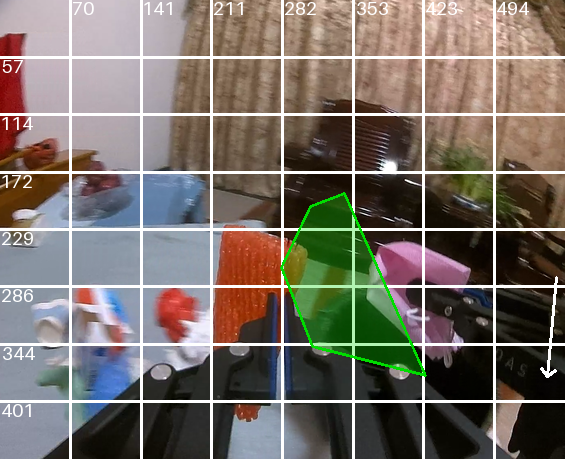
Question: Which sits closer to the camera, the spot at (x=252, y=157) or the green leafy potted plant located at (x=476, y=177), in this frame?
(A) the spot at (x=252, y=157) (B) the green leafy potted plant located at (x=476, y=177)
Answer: B

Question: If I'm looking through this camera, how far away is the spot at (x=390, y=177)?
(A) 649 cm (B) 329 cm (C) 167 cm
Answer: C

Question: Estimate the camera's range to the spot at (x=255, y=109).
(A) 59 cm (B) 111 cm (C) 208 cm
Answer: C

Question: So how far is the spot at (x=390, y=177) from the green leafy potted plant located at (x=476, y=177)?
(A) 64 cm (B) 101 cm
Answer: A

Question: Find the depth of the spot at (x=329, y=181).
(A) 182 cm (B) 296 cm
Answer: A

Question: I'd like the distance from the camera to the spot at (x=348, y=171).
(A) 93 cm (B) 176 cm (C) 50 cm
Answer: B

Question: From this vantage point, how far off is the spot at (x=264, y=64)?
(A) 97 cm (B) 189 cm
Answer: B

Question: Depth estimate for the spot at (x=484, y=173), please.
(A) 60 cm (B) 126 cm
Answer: B

